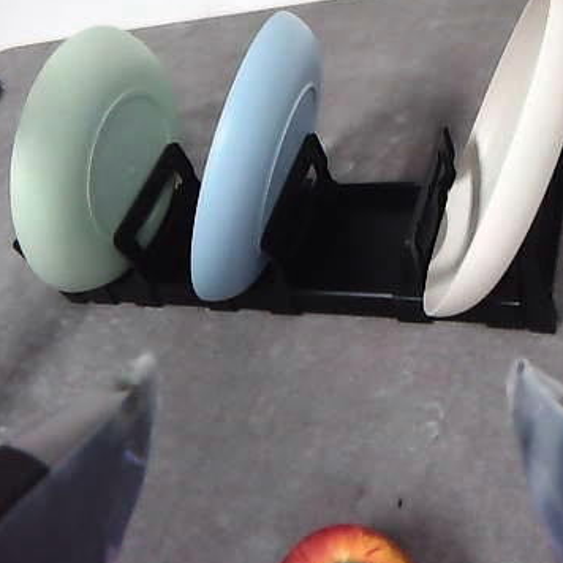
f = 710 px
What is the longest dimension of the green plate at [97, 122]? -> 18.5cm
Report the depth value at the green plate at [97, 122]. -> 48.9cm
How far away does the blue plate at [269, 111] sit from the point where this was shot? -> 39.9cm
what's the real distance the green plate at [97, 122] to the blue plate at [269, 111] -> 15.5cm
